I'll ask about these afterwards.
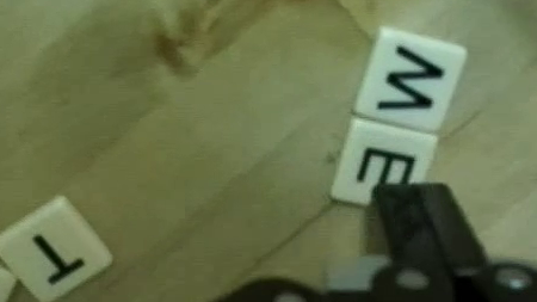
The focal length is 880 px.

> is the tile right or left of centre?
left
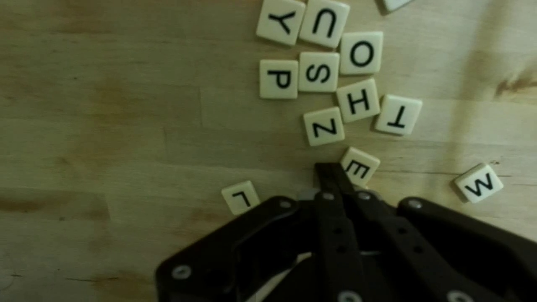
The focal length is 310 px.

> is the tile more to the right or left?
right
